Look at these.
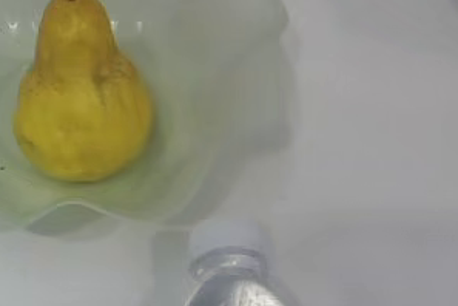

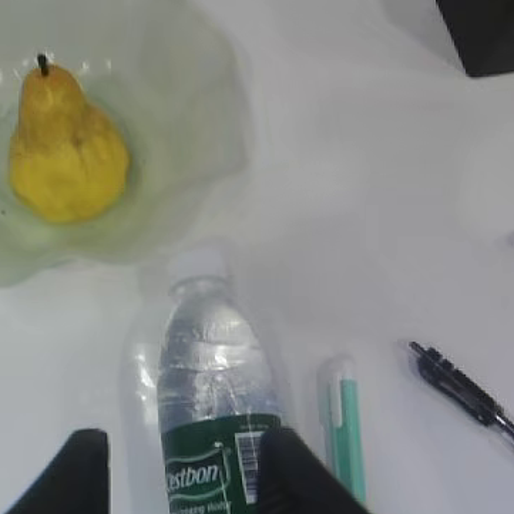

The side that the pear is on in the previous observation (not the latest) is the left.
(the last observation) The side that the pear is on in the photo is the left.
